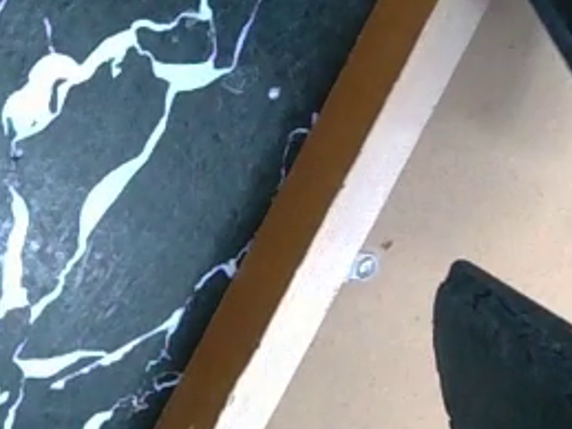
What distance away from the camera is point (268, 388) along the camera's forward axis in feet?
0.77

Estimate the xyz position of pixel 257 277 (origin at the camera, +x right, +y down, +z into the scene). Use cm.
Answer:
(-0.7, 1.5, 23.6)

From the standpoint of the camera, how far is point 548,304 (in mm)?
297

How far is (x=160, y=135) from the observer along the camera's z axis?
21.6 centimetres

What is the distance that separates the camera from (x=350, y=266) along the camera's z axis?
235mm

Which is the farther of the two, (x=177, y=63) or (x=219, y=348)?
(x=219, y=348)

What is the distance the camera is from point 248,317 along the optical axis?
233mm

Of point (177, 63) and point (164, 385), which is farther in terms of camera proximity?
point (164, 385)

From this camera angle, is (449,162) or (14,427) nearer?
(14,427)

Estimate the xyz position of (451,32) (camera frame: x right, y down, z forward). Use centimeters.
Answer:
(3.9, -4.3, 22.6)

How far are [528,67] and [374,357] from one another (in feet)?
0.29

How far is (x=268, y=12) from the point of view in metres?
0.22

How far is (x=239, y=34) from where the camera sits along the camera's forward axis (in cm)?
21.8

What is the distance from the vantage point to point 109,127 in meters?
0.21

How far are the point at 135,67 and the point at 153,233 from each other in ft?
0.13

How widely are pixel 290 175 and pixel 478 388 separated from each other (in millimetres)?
115

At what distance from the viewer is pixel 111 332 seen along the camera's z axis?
0.747ft

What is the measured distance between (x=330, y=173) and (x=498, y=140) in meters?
0.06

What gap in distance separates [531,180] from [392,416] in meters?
0.08

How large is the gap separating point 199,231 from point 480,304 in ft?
0.37

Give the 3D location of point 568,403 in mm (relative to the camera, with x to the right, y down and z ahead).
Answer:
(28, 18, 97)
